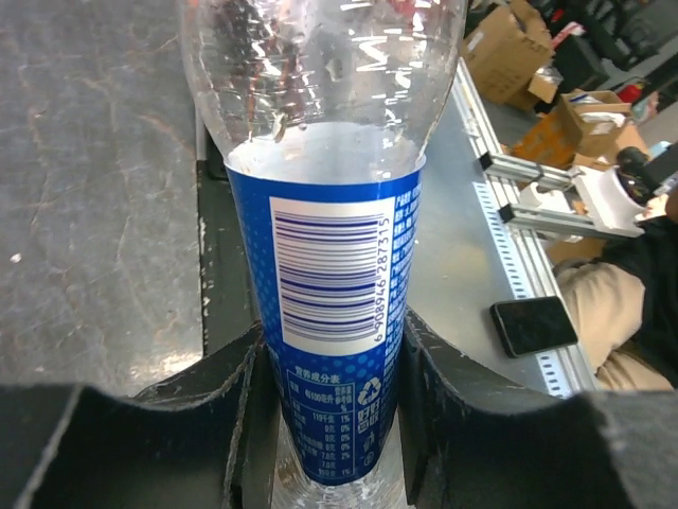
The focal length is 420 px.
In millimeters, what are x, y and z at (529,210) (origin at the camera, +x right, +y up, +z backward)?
(324, 80, -729)

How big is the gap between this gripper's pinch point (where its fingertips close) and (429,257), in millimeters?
455

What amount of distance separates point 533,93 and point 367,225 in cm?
329.0

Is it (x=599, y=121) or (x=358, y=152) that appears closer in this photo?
(x=358, y=152)

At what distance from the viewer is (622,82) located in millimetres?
3351

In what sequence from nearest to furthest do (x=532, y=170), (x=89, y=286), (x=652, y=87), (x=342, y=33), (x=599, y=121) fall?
(x=342, y=33) < (x=89, y=286) < (x=532, y=170) < (x=599, y=121) < (x=652, y=87)

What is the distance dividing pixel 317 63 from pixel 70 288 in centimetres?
36.9

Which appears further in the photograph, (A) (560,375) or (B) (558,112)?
(B) (558,112)

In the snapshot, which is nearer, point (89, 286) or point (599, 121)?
point (89, 286)

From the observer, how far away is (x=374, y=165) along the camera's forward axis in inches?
3.23

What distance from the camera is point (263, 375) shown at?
8.9 centimetres

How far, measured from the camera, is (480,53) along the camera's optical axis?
2519 mm

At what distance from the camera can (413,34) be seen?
7.9 centimetres

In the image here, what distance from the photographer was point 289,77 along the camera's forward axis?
77 mm

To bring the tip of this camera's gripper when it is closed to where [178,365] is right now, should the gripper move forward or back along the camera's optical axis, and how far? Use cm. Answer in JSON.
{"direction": "forward", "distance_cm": 22.0}

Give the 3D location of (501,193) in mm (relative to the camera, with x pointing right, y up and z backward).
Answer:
(287, 114, -760)

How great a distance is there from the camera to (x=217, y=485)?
0.214 ft

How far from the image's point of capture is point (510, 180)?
0.797m

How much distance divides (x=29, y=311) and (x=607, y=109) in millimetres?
2665

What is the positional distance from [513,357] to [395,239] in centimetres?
54.5

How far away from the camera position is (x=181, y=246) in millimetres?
421

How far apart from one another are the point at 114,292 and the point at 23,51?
0.944 ft

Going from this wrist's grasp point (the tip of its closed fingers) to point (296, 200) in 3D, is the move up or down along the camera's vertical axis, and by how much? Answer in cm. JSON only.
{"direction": "up", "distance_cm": 3.0}

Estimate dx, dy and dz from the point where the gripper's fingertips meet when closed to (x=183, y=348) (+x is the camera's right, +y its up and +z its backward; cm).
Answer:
(-14.6, -6.5, -22.9)

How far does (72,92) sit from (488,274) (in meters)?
0.585

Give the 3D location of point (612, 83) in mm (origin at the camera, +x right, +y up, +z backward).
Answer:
(2150, 1386, -3300)

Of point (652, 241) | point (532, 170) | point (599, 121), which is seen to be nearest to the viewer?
point (532, 170)
